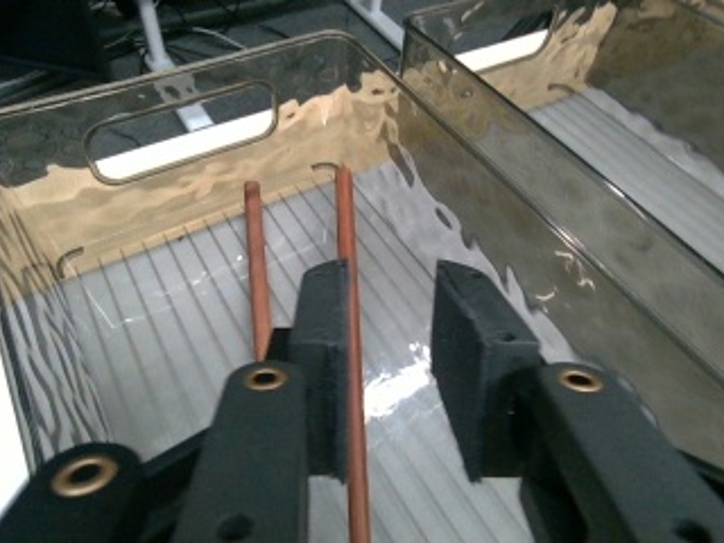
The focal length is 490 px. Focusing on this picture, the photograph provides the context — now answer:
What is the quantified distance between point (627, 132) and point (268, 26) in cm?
155.4

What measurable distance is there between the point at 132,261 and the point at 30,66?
4.362 feet

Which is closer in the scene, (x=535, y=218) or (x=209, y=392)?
(x=535, y=218)

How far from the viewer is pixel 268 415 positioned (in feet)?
0.207

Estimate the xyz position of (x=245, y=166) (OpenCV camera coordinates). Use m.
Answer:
(-0.058, -0.052, 0.241)

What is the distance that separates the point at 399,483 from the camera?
177 mm

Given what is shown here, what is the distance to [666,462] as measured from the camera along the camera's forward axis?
0.056 meters

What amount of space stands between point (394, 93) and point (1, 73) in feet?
5.029

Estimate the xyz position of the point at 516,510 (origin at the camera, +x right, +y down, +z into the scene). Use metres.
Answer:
(0.055, 0.085, 0.176)

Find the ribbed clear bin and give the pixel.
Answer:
[16,295]

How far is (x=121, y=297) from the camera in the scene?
0.211 metres

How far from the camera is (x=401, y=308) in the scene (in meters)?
0.220

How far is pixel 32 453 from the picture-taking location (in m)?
0.105

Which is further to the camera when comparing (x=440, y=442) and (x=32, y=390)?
(x=440, y=442)

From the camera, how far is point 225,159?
233 mm

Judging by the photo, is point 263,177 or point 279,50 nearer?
point 279,50

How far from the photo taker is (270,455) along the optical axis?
56 mm

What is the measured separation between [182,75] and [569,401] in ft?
0.609
